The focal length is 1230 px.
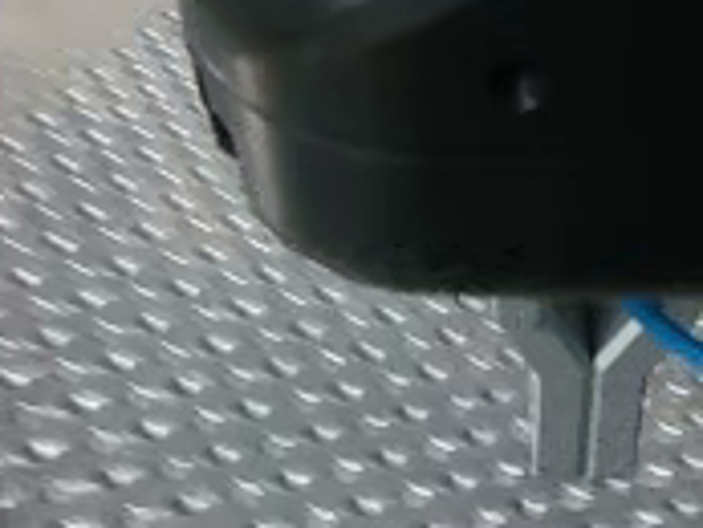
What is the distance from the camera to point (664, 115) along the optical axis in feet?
0.292

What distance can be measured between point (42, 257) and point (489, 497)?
0.515 ft

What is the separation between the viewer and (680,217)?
9.6cm

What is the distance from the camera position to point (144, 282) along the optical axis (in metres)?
0.386

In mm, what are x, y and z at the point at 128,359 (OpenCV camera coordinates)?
(-63, 27, 357)

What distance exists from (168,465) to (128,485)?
12mm

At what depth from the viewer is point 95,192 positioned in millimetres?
421

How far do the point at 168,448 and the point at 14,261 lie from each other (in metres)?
0.091

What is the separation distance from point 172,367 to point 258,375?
2.4 cm

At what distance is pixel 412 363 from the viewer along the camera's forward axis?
0.371 meters

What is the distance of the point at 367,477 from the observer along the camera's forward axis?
1.080 ft

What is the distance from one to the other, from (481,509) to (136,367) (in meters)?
0.105

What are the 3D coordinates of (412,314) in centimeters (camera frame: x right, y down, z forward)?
(1.9, 1.6, 39.1)

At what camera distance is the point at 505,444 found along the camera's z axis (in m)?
0.347

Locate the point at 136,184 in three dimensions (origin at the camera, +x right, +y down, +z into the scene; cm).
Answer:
(-7.1, -2.6, 42.9)

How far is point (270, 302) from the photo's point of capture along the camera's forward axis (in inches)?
15.20

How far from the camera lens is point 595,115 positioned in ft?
0.293
